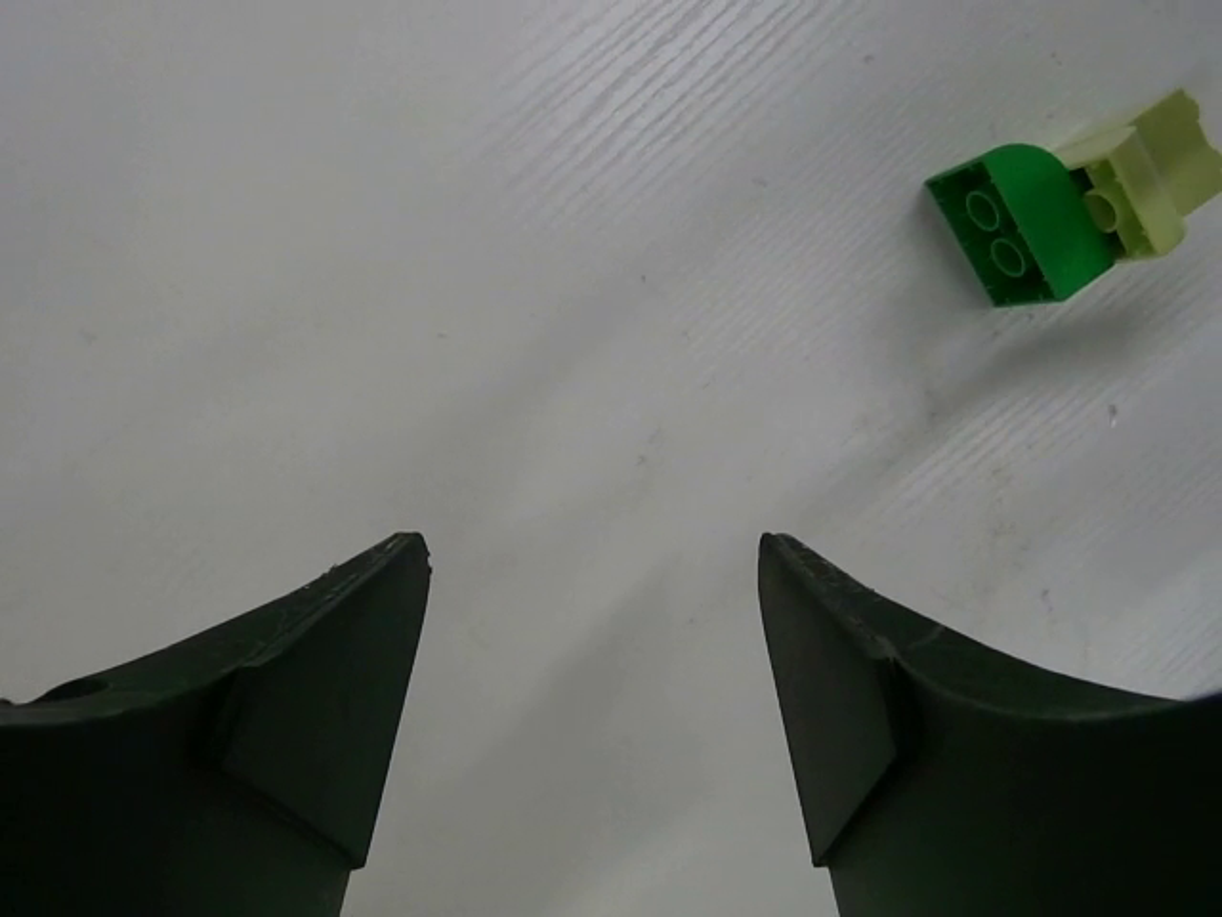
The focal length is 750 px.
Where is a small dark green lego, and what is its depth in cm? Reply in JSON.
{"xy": [1033, 243], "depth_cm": 20.6}
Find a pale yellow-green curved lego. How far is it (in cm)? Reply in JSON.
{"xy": [1152, 167], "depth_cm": 19.3}
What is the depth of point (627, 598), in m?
0.242
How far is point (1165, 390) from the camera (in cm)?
25.0
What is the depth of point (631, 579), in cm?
24.1
